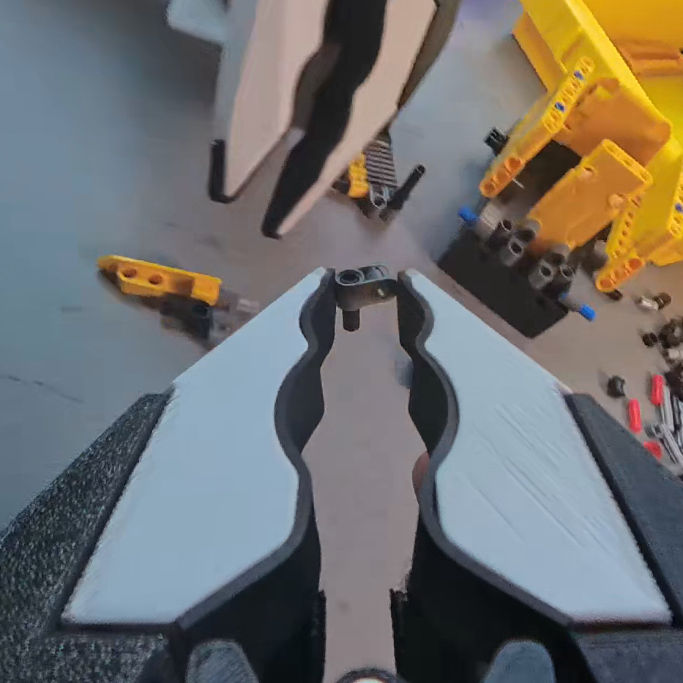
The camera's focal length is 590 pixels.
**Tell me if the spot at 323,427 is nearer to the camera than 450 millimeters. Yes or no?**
yes

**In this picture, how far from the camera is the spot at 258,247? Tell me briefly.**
The spot at 258,247 sits about 229 millimeters away.

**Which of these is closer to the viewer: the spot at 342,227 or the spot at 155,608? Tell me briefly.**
The spot at 155,608, it seems.

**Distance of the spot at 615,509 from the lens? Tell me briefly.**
I'd say 74 millimeters.

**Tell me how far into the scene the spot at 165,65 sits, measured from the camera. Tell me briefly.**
That's 251 millimeters.

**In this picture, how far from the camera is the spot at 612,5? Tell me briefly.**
398 millimeters from the camera.

